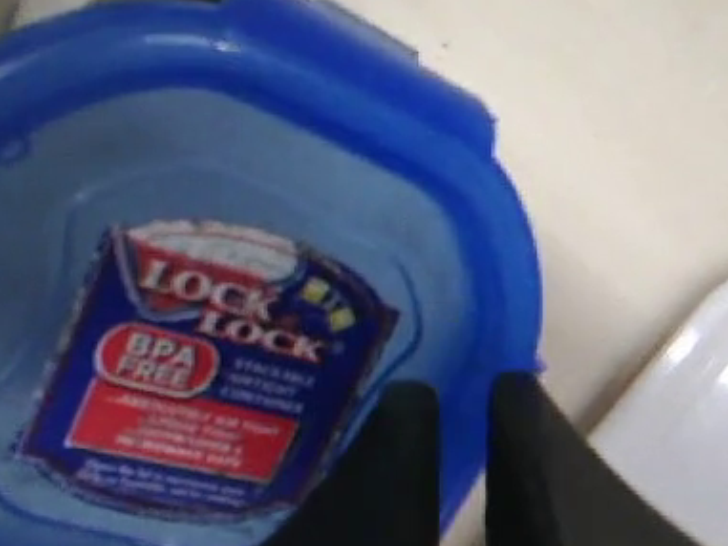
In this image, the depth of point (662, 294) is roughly 25.7 cm.
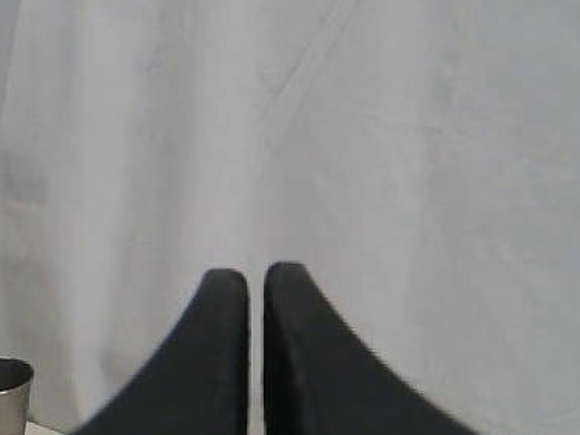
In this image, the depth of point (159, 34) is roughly 84.6 cm.
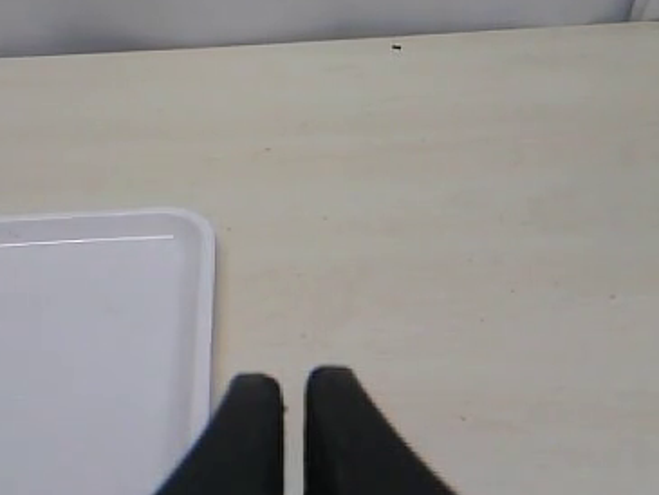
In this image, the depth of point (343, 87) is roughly 62.0 cm.
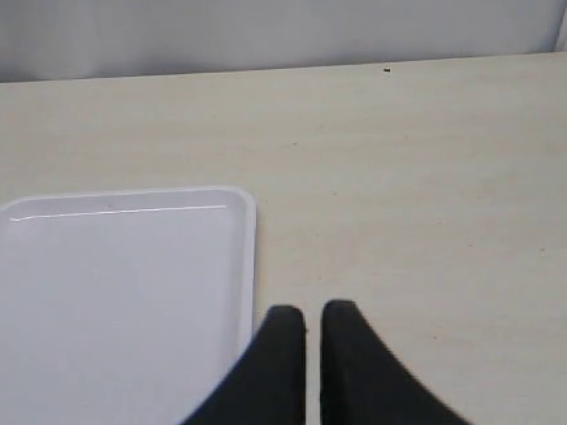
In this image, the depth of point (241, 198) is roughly 47.9 cm.
